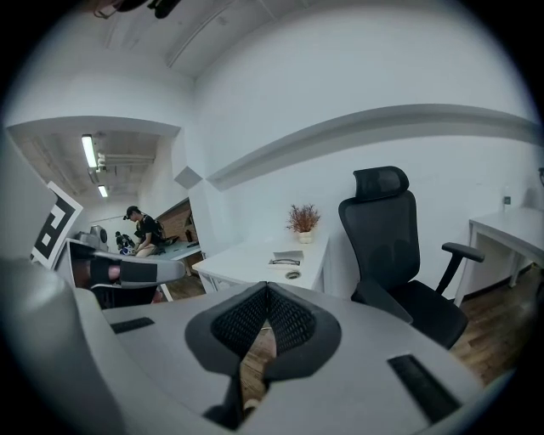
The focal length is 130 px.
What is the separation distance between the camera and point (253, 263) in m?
0.677

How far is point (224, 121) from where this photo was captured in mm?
955

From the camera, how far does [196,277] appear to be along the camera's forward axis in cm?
216.6

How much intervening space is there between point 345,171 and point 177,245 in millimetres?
2272

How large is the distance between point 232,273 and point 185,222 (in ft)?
4.230

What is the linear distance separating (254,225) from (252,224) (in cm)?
2.0

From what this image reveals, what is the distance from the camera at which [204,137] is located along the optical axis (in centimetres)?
111.4

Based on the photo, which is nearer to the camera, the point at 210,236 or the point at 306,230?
the point at 306,230

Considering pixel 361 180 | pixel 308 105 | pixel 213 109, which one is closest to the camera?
pixel 361 180

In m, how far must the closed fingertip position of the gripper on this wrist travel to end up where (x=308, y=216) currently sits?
0.722

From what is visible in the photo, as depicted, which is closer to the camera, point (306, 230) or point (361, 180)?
point (361, 180)

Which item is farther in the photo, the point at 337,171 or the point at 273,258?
the point at 337,171

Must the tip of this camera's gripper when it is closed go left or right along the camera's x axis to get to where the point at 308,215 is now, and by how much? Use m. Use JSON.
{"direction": "right", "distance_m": 0.244}

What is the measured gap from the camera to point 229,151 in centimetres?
97.8

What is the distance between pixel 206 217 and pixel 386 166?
150.9 centimetres

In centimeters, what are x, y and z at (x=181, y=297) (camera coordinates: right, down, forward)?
(-136.7, 122.1, 154.3)

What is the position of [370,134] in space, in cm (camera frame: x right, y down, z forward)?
(62.4, -52.5, 60.4)

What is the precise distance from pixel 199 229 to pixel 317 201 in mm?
1279

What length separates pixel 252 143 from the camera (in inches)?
33.89

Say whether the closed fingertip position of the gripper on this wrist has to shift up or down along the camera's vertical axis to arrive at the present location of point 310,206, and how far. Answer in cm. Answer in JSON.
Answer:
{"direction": "up", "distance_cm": 13.9}

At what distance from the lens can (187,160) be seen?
104.4cm

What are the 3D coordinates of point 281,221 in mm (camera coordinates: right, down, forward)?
(87, 27, 1029)

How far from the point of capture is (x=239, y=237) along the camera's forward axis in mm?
1306

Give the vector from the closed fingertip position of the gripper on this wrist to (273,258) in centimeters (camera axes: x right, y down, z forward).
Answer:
(1.9, 15.5, 53.3)

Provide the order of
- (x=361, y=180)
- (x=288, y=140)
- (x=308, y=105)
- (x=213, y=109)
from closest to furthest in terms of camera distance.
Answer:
(x=361, y=180) → (x=308, y=105) → (x=288, y=140) → (x=213, y=109)

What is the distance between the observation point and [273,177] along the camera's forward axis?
0.996 m

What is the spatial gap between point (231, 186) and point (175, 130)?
956 millimetres
